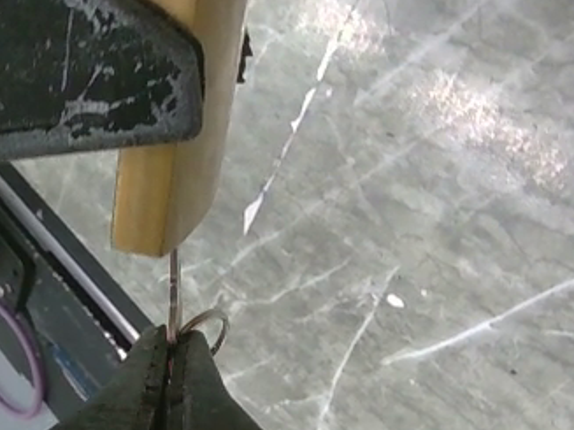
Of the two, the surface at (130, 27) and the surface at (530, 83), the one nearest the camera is the surface at (130, 27).
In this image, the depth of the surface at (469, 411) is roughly 303 mm.
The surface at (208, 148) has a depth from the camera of 109 mm.
